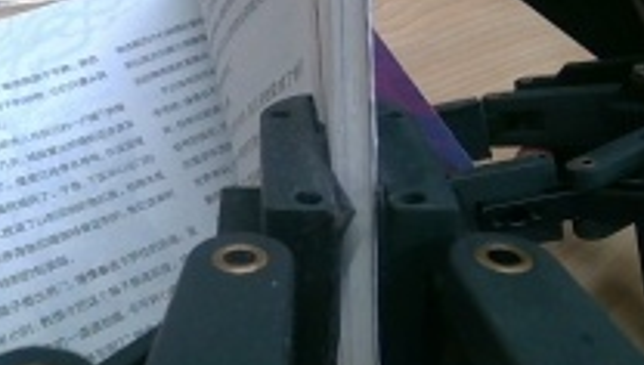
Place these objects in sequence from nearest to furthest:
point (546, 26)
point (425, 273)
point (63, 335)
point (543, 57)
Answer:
point (425, 273) → point (63, 335) → point (543, 57) → point (546, 26)

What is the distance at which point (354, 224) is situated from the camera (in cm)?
8.5

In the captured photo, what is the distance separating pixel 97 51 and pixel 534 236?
15.4cm

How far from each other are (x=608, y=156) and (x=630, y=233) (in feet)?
0.489

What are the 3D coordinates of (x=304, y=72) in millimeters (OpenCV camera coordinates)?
(-3, -19, 117)

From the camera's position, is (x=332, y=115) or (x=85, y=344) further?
(x=85, y=344)

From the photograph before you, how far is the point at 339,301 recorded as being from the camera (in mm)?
84

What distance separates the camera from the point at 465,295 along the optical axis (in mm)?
69

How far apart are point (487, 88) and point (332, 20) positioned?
292 millimetres

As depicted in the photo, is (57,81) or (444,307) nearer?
(444,307)

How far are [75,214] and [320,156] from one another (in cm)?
13.1

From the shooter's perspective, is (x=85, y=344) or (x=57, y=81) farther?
(x=57, y=81)

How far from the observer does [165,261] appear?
0.656 feet

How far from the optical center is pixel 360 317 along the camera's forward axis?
83 millimetres

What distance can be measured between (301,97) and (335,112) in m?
0.027

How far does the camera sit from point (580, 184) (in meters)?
0.188

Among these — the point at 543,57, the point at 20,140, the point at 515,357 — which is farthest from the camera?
the point at 543,57

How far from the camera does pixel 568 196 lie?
0.620 ft

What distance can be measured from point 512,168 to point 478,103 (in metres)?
0.071

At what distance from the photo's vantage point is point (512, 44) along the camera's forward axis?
41.4cm

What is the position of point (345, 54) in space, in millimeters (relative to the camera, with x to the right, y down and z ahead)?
(3, -17, 88)

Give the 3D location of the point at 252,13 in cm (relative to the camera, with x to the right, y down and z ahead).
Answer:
(-1.6, -3.9, 15.0)

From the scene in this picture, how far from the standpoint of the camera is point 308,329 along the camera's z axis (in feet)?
0.269
